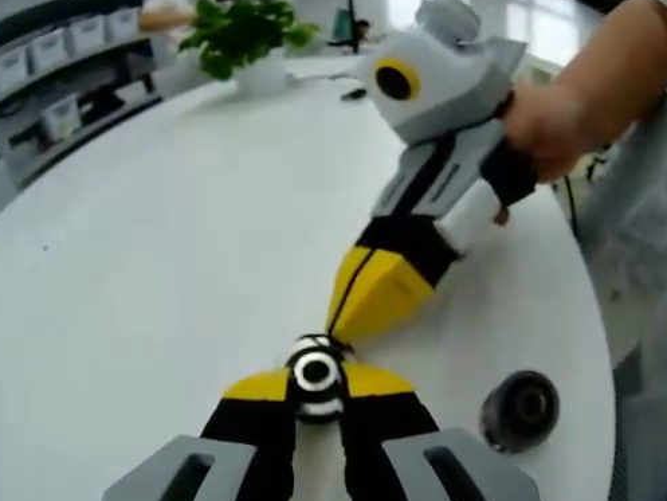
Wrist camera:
<question>Could you estimate how far the wheel at [317, 372] is from the camera? No need to be exact.</question>
<answer>13 centimeters</answer>
<question>Along the viewing direction, how far away is the spot at pixel [177, 246]? No need to be exact.</question>
<answer>22 centimeters</answer>
<question>Is the spot at pixel [188, 406] or the spot at pixel [94, 86] the nearer one?</question>
<answer>The spot at pixel [188, 406]</answer>
<question>From the camera's point of view, how much farther is the spot at pixel [352, 152] than the spot at pixel [491, 214]? No need to be exact.</question>
<answer>23 centimeters</answer>
